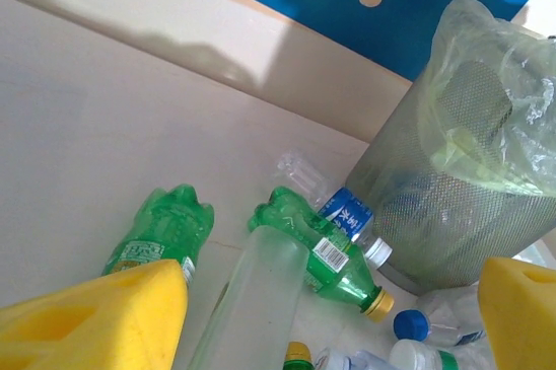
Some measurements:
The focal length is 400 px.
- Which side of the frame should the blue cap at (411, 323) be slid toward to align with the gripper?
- left
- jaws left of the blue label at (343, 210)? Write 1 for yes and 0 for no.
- 1
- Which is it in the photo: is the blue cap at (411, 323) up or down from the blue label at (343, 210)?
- down
